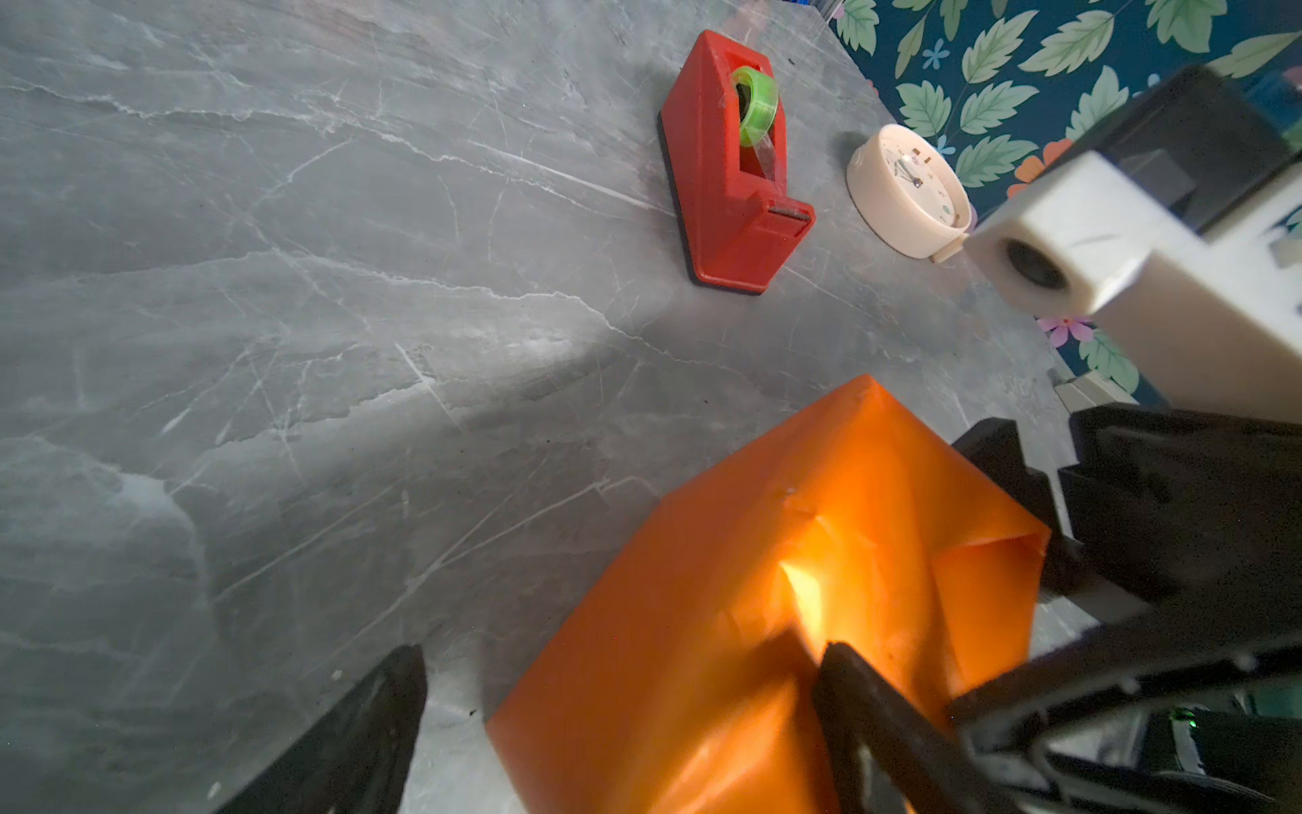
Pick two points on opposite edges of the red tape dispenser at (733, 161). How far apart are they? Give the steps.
Physical span ≈ 8.1 cm
Edge pixels: (669, 176), (785, 150)
Span in pixels = √((785 − 669)² + (176 − 150)²) = 119 px
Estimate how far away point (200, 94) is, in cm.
22.2
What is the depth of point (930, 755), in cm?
6.3
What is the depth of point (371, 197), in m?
0.238
